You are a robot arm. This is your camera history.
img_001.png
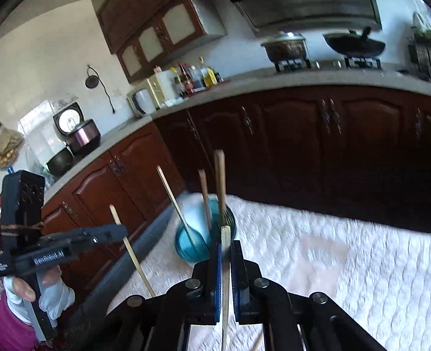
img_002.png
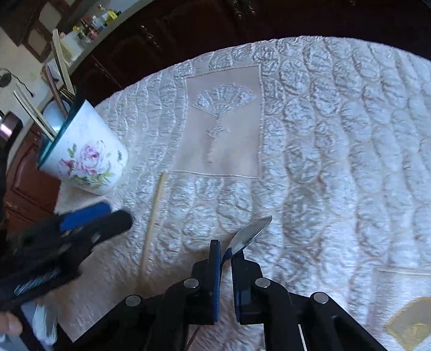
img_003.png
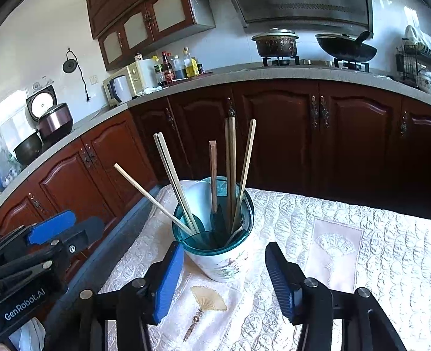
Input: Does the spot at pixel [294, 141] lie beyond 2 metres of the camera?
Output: No.
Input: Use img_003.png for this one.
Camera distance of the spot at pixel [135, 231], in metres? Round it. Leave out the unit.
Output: 1.2
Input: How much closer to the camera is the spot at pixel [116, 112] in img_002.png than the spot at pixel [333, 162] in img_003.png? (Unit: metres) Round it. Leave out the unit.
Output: 0.5
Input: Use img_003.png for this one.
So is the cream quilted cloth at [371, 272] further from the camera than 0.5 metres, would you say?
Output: No.
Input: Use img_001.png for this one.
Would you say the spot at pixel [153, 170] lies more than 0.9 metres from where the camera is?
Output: Yes.
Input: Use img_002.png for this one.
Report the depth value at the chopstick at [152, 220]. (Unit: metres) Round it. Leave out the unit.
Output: 0.2
